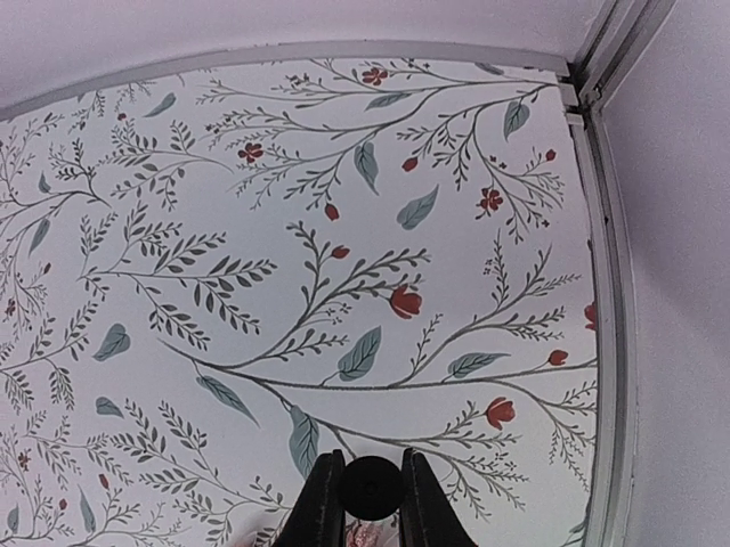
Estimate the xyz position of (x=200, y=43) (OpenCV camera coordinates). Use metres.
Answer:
(-0.133, -0.182, 0.254)

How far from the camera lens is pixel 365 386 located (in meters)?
0.185

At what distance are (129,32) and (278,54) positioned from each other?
0.435ft

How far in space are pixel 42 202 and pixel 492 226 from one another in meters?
0.320

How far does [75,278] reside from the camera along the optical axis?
0.207 meters

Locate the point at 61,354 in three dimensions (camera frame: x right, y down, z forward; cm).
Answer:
(-19.9, 5.5, 19.5)

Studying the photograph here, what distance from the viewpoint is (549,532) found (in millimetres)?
159

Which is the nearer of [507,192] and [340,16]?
[507,192]

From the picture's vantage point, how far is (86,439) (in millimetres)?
182

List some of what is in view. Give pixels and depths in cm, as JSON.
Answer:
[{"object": "black cap", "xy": [368, 483], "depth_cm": 7.6}]

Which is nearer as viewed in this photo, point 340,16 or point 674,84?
point 674,84

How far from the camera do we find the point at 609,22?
0.193 m

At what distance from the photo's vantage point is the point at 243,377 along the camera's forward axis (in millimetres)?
188

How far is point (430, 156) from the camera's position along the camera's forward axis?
213mm

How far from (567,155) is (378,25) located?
0.161 m

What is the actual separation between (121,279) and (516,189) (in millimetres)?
240

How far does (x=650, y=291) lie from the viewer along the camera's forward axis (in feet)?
0.703

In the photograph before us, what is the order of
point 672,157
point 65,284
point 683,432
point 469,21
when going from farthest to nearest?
1. point 469,21
2. point 65,284
3. point 672,157
4. point 683,432
